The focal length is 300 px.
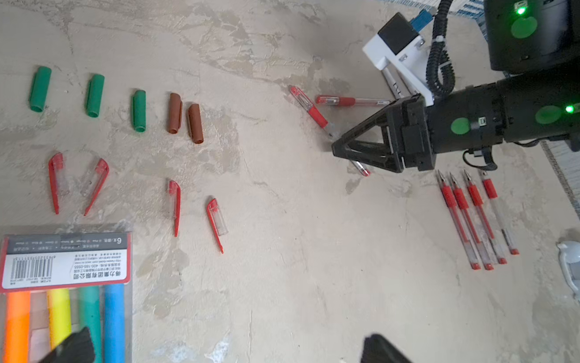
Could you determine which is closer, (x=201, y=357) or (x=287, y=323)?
(x=201, y=357)

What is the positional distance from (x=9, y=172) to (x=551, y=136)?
46.6 cm

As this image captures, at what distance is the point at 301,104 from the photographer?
40.7 centimetres

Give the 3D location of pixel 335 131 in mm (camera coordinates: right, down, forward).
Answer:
(56, -64, 423)

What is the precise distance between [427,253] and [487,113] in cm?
18.6

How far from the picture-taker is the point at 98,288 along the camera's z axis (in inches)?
8.27

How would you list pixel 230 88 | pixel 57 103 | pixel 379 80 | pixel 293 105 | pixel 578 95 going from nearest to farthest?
pixel 57 103
pixel 578 95
pixel 230 88
pixel 293 105
pixel 379 80

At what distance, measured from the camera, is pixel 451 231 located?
47.2 centimetres

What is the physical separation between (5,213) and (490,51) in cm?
40.9

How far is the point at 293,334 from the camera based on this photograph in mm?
296

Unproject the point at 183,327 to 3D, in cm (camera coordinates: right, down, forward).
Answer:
(-9.3, 11.9, 24.4)

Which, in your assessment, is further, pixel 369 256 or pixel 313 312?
pixel 369 256

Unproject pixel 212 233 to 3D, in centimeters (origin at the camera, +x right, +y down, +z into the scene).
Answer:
(-7.8, 4.8, 28.5)

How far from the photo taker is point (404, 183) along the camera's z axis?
1.497 feet

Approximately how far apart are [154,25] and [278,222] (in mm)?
264

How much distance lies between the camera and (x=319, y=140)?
0.402m

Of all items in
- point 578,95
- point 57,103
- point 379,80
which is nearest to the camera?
point 57,103

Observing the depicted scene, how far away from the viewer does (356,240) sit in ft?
1.235

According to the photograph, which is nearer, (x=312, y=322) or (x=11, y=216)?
(x=11, y=216)

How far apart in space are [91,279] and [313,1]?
19.44 inches

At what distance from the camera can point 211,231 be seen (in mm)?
285

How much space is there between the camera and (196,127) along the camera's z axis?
1.005 feet

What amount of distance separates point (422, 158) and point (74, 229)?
1.116 ft
